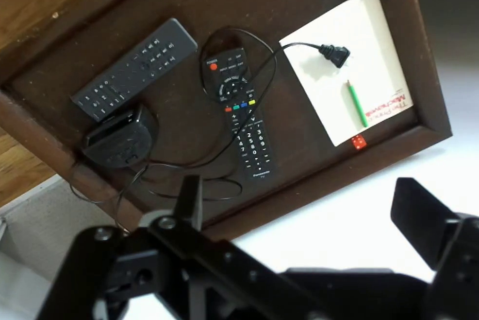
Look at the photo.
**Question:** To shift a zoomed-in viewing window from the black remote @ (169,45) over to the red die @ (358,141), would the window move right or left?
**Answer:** Right.

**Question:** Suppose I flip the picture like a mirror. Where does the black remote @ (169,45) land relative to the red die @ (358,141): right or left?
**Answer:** Right.

